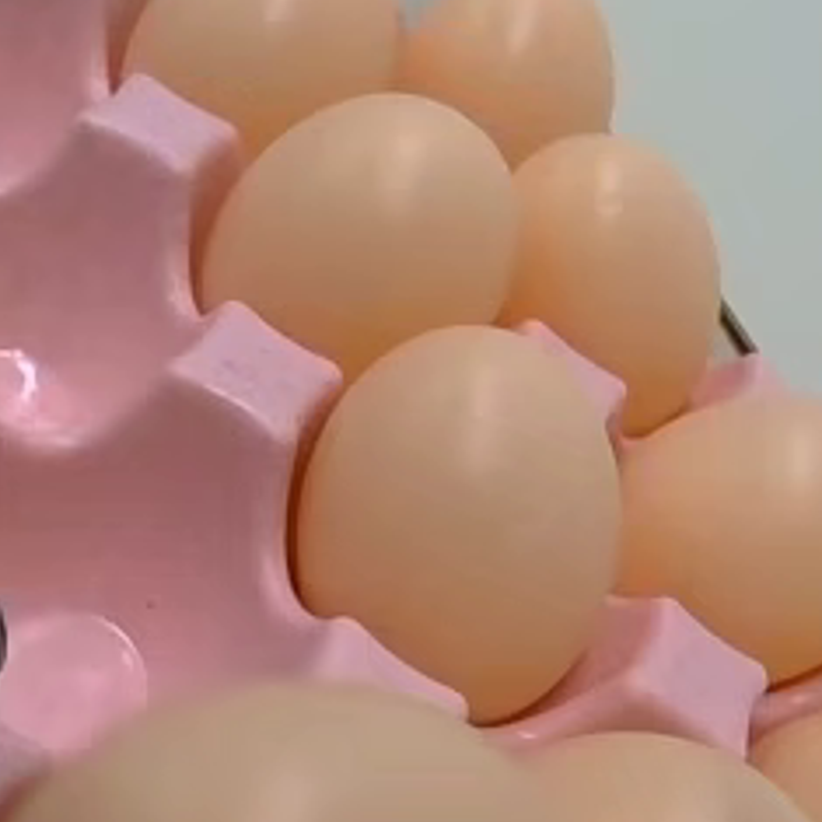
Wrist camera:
depth of the egg at column 459, row 484 (inches):
6
